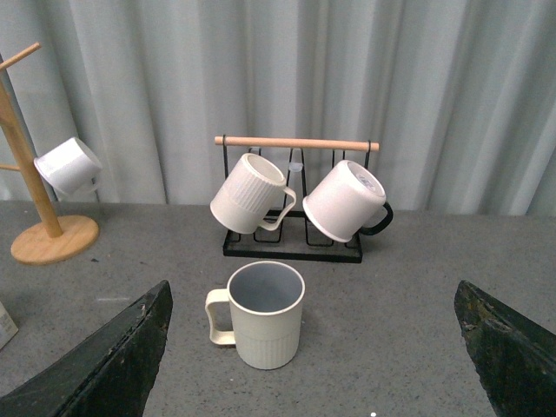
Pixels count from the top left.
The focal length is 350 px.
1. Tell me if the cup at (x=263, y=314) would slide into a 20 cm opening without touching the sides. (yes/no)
yes
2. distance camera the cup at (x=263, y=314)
roughly 34.0 cm
